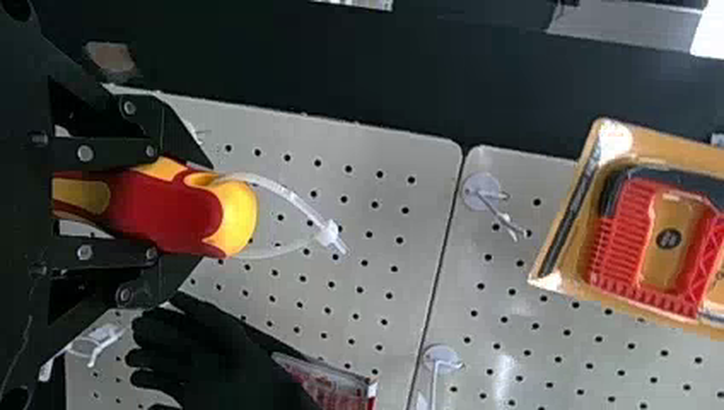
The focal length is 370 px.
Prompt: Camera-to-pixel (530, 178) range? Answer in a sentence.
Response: I'd say 322 millimeters.

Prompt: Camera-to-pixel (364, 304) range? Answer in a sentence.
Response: I'd say 367 millimeters.

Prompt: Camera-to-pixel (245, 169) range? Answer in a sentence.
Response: I'd say 352 millimeters.

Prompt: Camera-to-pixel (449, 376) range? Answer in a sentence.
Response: I'd say 372 millimeters.

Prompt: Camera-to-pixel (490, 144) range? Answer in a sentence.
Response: I'd say 337 millimeters.

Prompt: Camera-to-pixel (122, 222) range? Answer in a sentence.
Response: I'd say 117 millimeters.

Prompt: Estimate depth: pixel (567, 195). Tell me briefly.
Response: Close to 244 millimeters.

